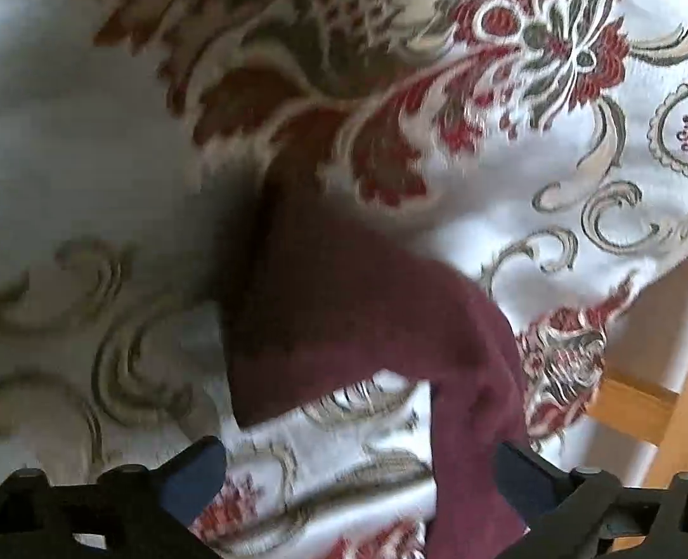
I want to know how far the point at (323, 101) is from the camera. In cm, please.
13.2 cm
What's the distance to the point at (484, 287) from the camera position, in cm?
24.3 cm
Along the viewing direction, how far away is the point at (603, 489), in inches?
3.3 in
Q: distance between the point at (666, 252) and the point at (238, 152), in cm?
28.6 cm
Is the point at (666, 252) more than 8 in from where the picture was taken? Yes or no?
Yes
